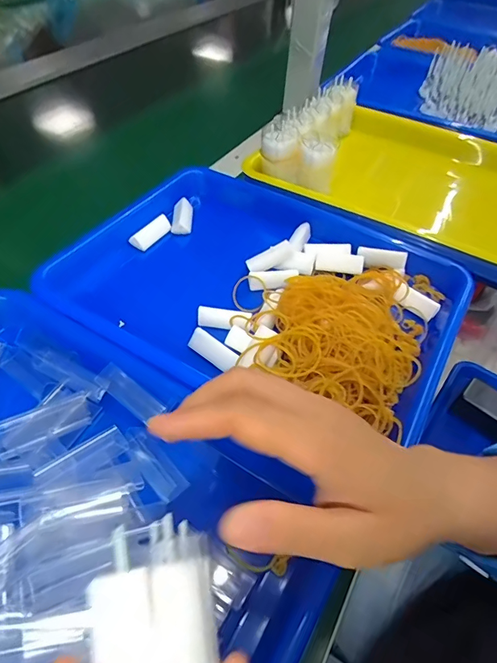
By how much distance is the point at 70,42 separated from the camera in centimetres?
167.5

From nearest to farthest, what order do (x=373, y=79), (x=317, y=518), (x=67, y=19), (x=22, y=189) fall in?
(x=317, y=518), (x=373, y=79), (x=22, y=189), (x=67, y=19)

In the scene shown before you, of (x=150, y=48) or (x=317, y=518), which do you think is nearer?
(x=317, y=518)

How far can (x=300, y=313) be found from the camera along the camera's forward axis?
0.331 m

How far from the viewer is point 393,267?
1.330ft

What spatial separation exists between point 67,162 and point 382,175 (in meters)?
1.143

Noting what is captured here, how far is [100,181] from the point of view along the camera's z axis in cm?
142.7

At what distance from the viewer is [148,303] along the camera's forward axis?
1.326 ft

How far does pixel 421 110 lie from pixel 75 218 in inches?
43.99

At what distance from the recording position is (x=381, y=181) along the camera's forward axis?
2.113 ft

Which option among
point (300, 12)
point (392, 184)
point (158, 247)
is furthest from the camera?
point (392, 184)

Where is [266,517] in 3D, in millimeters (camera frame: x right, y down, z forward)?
(8, 77, 173)

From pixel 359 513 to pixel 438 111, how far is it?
739mm

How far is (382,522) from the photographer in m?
0.179

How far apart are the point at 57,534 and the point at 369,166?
24.03 inches

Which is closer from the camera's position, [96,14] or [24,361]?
[24,361]

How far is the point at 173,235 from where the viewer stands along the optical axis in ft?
1.440

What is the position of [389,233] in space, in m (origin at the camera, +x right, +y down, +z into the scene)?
(0.140, -0.097, 0.416)

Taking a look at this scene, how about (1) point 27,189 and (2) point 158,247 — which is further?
(1) point 27,189

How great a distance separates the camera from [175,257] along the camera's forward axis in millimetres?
436

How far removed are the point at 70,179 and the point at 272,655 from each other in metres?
1.462

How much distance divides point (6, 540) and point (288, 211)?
1.204 ft

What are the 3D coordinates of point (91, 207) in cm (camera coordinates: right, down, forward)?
(-52.8, -41.7, 141.1)
